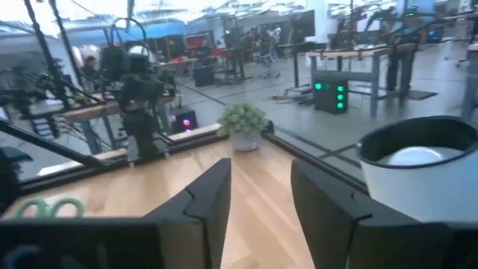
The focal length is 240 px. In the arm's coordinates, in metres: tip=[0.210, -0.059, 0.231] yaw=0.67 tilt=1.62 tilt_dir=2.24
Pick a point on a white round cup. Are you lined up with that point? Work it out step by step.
White round cup: pixel (422, 175)
Spot straight below the gripper: below the image
Gap right in the image ≈ 0.141 m
Gap up in the image ≈ 0.091 m
Image right, in the arm's axes = (cos(yaw), sin(yaw)) = (cos(0.67), sin(0.67)) = (0.784, 0.621)
Image up, in the arm's axes = (-sin(yaw), cos(yaw)) = (-0.621, 0.784)
Move = gap right × image right + gap up × image up = 0.141 × (0.784, 0.621) + 0.091 × (-0.621, 0.784) = (0.054, 0.159) m
Goal = tip + move = (0.210, -0.059) + (0.054, 0.159) = (0.264, 0.100) m
Length of the move = √(0.054² + 0.159²) = 0.168 m
Lined up (within 0.02 m)? 0.168 ≥ 0.02, so no
